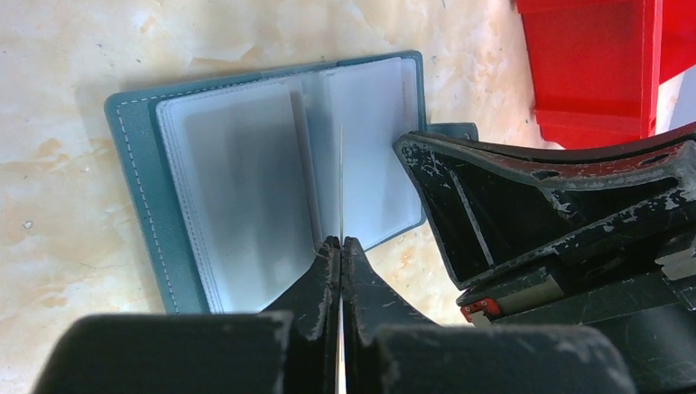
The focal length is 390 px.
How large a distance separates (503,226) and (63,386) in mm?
164

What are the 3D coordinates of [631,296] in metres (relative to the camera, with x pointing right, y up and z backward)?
(0.086, -0.030, -0.119)

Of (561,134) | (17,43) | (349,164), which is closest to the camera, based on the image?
(17,43)

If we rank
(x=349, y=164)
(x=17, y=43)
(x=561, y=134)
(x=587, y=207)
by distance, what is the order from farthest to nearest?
1. (x=561, y=134)
2. (x=349, y=164)
3. (x=587, y=207)
4. (x=17, y=43)

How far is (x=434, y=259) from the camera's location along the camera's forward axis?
270 mm

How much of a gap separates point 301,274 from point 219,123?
80 millimetres

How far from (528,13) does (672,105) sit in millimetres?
438

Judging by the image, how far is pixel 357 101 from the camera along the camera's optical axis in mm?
184

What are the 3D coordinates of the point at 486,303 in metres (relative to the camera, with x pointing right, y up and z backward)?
(0.057, -0.044, -0.163)

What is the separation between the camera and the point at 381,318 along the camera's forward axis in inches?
2.94

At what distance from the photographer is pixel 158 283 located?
0.145 meters

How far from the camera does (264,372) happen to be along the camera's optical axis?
0.030 meters

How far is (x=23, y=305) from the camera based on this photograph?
0.421ft

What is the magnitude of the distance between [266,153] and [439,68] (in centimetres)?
12.6

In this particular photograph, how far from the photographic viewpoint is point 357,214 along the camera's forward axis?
0.203m

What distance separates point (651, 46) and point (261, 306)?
25.1 centimetres

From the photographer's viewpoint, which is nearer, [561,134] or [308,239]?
[308,239]

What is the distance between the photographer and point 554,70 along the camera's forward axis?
277mm

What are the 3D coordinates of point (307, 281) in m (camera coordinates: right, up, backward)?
(-0.010, -0.021, -0.098)

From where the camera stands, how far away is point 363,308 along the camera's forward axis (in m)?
0.080

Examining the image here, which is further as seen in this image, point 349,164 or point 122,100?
point 349,164

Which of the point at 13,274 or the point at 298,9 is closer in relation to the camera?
the point at 13,274
